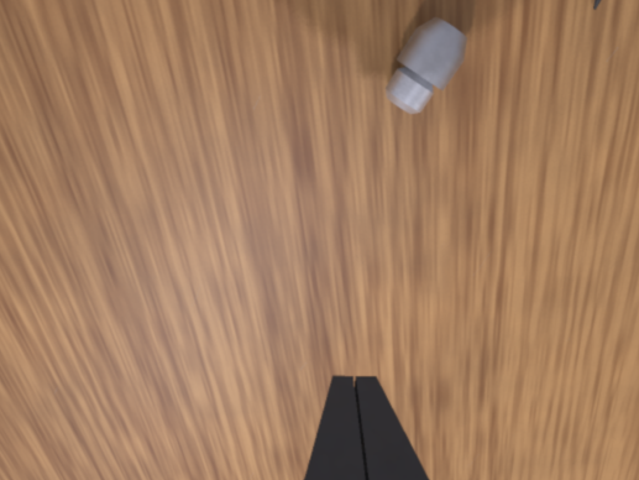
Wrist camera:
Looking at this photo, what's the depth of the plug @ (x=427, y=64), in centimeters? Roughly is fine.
18 cm
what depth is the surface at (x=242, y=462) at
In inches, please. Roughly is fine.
12 in
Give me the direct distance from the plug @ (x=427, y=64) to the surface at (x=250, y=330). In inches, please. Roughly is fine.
6 in
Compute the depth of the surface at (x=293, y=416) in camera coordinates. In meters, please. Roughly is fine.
0.30 m
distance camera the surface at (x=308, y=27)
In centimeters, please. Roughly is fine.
20 cm
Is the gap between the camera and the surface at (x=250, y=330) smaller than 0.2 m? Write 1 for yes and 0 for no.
0
